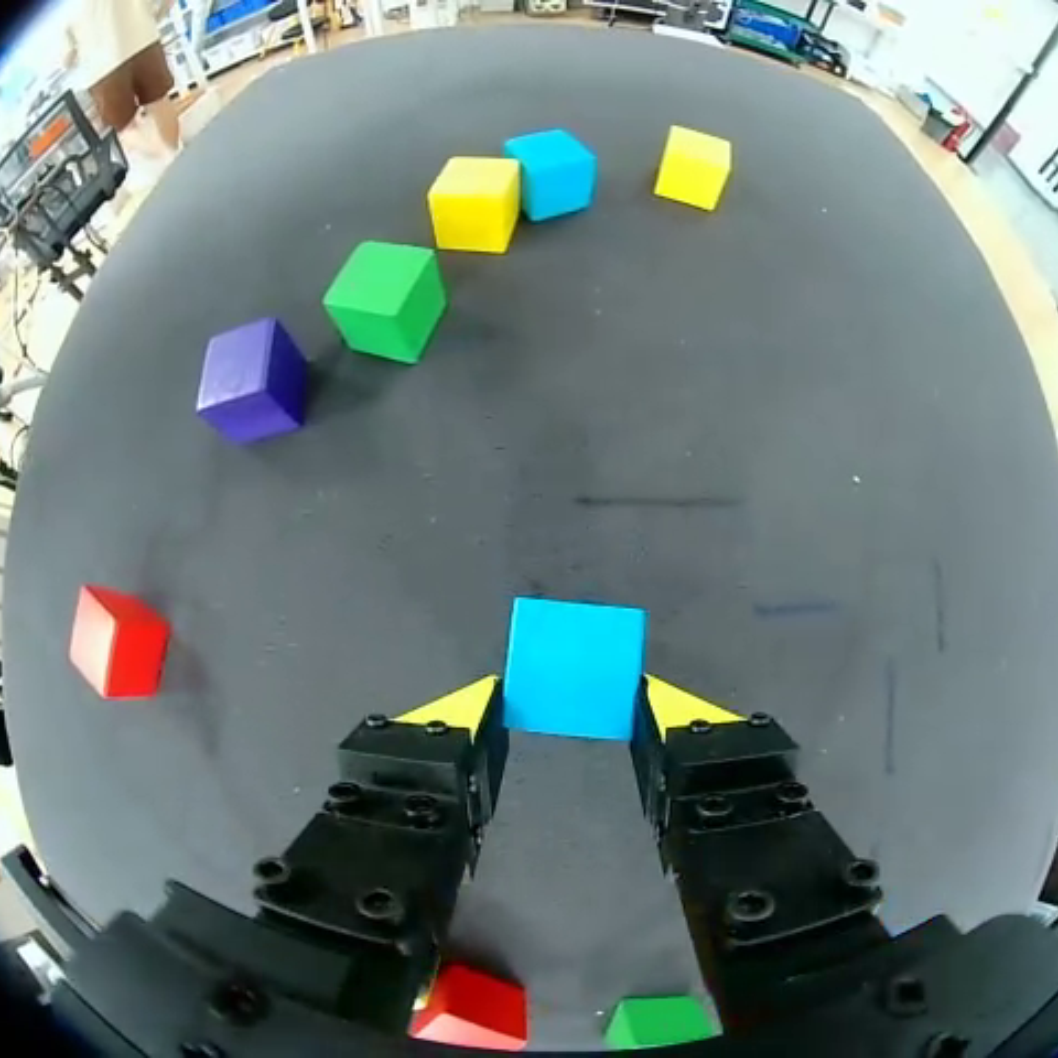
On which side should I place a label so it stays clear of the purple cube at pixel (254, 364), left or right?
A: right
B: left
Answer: A
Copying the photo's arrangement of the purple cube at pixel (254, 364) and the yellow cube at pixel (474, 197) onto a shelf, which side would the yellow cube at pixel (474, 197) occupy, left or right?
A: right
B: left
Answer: A
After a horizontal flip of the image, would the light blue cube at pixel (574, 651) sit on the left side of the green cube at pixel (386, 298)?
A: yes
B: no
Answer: A
